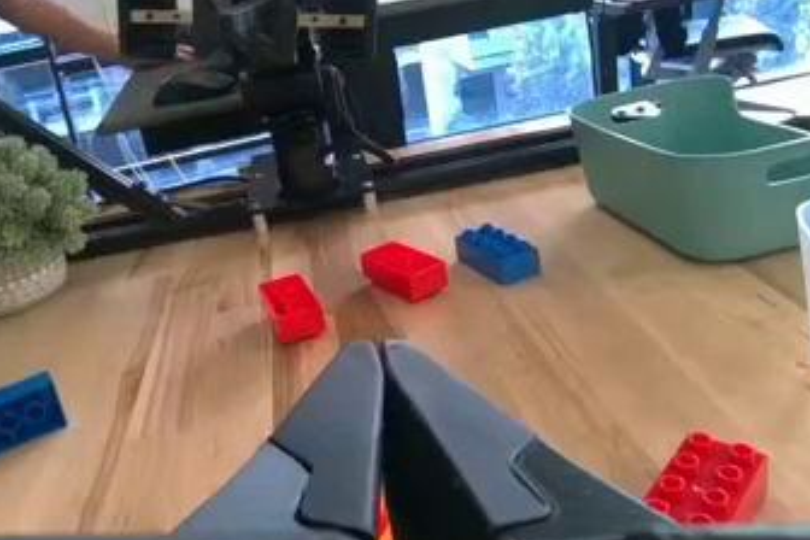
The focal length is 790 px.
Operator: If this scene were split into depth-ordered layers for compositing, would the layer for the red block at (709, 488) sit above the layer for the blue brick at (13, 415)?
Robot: yes
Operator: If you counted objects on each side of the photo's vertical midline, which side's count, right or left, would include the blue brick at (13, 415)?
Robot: left
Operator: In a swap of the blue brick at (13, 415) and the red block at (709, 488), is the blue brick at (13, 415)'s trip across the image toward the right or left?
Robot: right
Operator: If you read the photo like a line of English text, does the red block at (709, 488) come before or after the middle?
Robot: after
